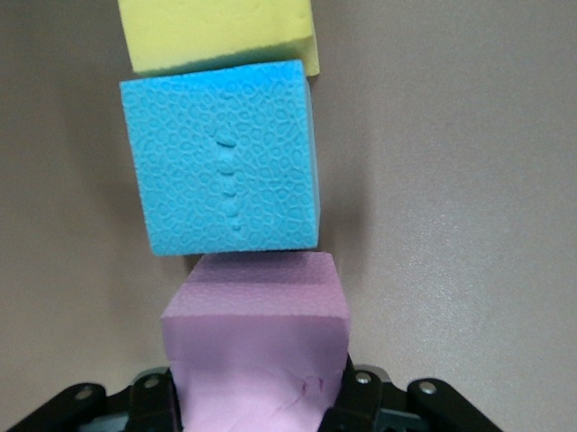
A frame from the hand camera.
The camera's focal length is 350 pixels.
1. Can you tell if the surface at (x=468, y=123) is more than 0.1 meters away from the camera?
yes
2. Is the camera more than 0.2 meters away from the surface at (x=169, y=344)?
no
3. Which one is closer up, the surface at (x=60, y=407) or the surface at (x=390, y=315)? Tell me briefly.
Closer: the surface at (x=60, y=407)
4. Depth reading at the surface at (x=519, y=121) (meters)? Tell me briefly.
Around 0.153 meters.
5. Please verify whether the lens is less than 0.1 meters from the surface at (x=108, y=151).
no
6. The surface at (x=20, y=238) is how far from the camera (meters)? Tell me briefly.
0.197 meters or so.
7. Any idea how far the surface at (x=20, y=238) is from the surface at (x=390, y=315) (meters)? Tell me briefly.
That's roughly 0.211 meters.
